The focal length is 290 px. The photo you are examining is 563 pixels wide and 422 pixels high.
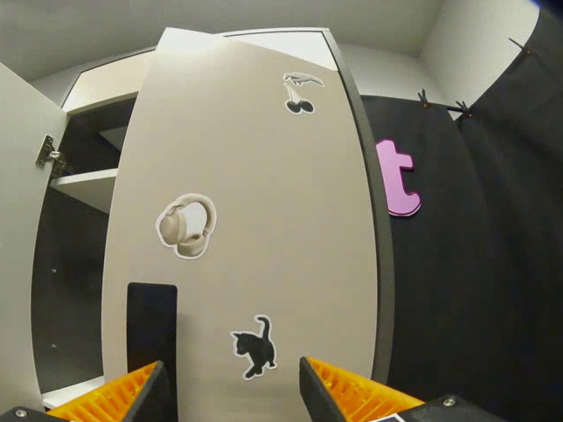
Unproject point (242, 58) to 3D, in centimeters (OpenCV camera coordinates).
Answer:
(-4.1, -23.2, 32.2)

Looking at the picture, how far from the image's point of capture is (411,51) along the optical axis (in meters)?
1.738

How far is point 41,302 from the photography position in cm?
31.7

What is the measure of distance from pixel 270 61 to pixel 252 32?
7.85 inches

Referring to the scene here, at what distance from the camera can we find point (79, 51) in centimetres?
147.1

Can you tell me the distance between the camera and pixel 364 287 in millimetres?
262

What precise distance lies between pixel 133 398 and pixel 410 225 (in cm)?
82.1

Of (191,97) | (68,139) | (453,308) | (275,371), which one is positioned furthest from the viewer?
(453,308)

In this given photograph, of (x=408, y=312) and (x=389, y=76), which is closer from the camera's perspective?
(x=408, y=312)

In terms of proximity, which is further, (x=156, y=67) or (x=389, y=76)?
(x=389, y=76)

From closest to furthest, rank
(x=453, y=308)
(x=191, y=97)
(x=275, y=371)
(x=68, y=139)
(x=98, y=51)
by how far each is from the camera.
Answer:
(x=275, y=371) → (x=191, y=97) → (x=68, y=139) → (x=453, y=308) → (x=98, y=51)

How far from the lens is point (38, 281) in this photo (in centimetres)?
31.9

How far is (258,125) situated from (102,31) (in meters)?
2.200

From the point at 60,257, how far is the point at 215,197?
38.0cm

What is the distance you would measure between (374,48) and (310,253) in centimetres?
223.3

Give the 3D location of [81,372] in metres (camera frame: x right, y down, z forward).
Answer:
(-0.404, 0.389, 0.380)

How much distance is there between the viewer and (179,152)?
9.90 inches

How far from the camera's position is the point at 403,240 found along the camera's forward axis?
757mm

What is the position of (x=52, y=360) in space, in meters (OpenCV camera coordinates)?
(-0.400, 0.308, 0.307)

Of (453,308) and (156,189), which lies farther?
(453,308)

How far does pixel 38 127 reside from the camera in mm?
311

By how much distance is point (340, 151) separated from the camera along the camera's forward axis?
30.9cm

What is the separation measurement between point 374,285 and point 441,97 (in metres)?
1.932
